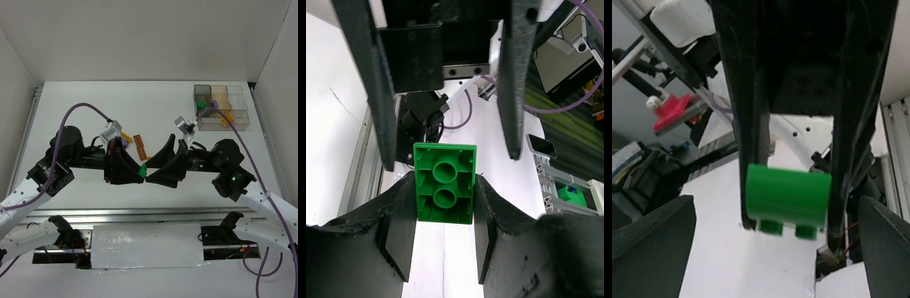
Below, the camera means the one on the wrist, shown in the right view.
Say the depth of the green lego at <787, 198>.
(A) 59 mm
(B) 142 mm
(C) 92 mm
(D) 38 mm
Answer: (B) 142 mm
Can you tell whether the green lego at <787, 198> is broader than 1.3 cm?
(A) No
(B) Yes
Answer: (B) Yes
